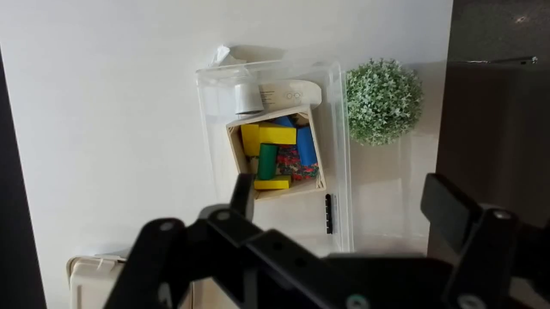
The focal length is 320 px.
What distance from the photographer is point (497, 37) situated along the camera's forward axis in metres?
1.227

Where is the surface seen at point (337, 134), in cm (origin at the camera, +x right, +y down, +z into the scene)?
(10.4, -3.6, 53.7)

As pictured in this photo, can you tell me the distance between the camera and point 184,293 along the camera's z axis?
0.112 metres

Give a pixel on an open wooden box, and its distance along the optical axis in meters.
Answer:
[306, 186], 0.515 meters

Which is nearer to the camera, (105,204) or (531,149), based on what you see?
(105,204)

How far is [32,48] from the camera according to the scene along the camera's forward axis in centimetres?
54.8

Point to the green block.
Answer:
(268,162)

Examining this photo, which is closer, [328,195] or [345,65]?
[345,65]

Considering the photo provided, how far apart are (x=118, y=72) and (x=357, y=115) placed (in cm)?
41.2

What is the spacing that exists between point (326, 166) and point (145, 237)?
467mm

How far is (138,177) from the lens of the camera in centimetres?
59.2

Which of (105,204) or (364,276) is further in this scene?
(105,204)

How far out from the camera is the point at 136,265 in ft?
0.300

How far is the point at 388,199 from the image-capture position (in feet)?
1.838

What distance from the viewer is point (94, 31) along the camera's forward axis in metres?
0.534

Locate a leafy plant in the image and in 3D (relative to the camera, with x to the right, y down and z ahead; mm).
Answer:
[383,102], at (140, -69, 413)

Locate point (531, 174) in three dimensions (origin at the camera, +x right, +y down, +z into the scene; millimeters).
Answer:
(1061, 77, 1316)

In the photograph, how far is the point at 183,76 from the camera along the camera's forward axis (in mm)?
540

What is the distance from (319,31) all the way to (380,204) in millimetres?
316

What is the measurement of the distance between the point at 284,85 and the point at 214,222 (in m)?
0.435
